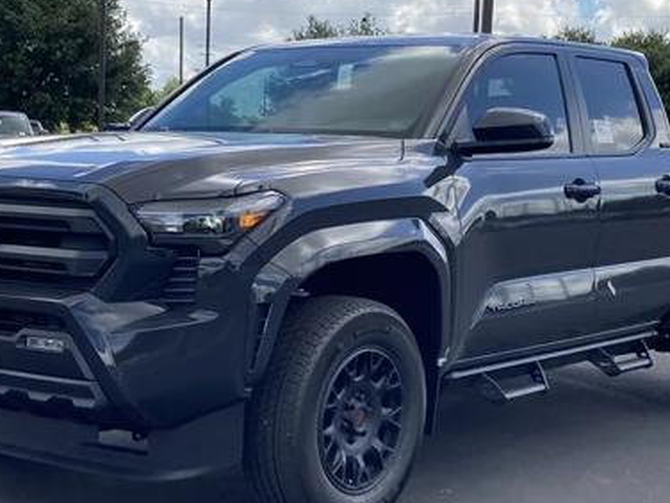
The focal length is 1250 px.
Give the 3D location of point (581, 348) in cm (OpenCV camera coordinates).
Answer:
(119, 47, 602)

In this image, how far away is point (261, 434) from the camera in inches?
172

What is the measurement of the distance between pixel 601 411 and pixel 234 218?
11.5 feet

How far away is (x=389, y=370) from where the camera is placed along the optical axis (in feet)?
15.8

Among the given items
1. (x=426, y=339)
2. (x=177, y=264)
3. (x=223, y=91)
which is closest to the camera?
(x=177, y=264)

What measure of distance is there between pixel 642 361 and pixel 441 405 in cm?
117

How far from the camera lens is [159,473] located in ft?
13.9

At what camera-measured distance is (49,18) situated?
4190cm

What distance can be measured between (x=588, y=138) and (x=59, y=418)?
3048mm

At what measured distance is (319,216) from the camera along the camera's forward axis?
4.45m

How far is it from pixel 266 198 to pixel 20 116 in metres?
22.2

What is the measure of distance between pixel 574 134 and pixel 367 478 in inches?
84.9

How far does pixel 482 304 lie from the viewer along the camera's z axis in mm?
5194

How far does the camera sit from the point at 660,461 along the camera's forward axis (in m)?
5.91

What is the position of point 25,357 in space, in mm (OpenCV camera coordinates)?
(-1030, 353, 4163)

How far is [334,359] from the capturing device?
4.47 metres

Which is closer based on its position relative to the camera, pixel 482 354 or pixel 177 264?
pixel 177 264

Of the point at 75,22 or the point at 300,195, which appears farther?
the point at 75,22

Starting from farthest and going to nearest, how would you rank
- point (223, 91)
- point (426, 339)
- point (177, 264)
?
point (223, 91) > point (426, 339) > point (177, 264)

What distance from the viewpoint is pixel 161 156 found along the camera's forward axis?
436 centimetres

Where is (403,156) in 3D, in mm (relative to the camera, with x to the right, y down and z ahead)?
(269, -373, 4929)

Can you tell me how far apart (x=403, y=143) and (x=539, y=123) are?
0.55 meters
